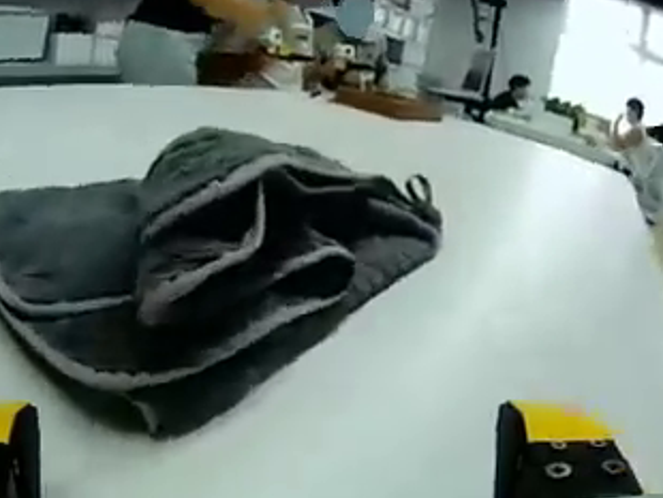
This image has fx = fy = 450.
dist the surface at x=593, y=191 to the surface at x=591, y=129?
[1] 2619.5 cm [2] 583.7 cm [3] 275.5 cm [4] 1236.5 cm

[3] 275.5 cm

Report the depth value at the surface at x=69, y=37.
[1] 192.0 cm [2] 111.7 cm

[1] 192.0 cm

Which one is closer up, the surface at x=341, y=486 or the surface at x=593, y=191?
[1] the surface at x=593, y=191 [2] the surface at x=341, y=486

[2] the surface at x=341, y=486

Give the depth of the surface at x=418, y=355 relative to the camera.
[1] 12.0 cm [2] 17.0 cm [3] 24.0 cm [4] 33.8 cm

[3] 24.0 cm

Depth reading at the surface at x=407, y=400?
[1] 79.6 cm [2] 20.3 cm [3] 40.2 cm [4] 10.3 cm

[2] 20.3 cm

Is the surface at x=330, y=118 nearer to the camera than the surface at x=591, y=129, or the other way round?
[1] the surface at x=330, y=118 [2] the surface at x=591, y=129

[1] the surface at x=330, y=118

